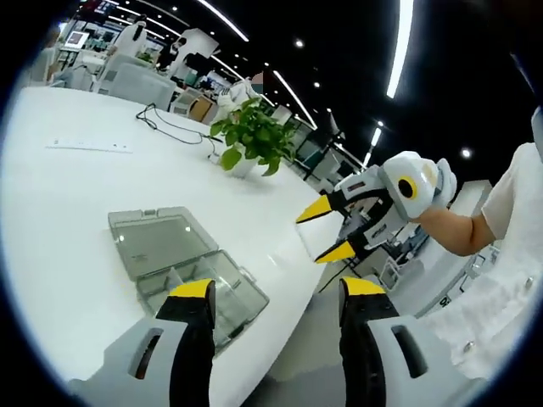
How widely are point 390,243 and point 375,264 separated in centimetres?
59.1

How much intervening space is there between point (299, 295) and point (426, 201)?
1.065 ft

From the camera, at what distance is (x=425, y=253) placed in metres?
1.754

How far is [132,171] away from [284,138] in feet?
1.694

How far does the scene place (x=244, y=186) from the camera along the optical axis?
2.267 ft

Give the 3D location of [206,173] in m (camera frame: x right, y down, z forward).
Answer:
(-0.228, -0.097, 0.560)

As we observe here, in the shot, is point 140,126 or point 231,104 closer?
point 140,126

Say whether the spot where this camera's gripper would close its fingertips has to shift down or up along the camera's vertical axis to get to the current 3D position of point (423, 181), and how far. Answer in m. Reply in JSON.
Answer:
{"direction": "up", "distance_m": 0.080}

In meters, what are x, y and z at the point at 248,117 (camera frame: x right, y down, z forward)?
(-0.103, -0.324, 0.620)

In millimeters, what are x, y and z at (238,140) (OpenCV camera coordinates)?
(-132, -226, 613)

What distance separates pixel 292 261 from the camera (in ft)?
1.528

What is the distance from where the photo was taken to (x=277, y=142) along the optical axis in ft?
2.076

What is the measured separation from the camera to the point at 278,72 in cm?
409.1

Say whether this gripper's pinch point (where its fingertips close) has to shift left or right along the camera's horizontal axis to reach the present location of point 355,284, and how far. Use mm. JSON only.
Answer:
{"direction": "right", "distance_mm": 45}

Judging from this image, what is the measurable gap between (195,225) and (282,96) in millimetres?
5839

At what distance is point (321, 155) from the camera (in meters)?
2.015

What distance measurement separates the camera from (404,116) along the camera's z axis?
8.274 feet

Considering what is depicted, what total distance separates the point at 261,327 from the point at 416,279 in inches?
92.55

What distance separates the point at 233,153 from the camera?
1.999ft

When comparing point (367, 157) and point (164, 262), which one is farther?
point (367, 157)

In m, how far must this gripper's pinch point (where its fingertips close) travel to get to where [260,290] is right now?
0.158

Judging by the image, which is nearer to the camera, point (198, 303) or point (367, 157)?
point (198, 303)

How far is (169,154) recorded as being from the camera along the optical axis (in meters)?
0.486

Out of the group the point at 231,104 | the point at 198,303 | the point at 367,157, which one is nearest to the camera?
the point at 198,303

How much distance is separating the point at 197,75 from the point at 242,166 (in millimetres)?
3341

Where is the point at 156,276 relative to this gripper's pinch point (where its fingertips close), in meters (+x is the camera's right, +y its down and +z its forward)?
(-0.146, 0.030, 0.051)

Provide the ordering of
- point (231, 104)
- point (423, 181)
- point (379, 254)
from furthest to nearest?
1. point (379, 254)
2. point (231, 104)
3. point (423, 181)
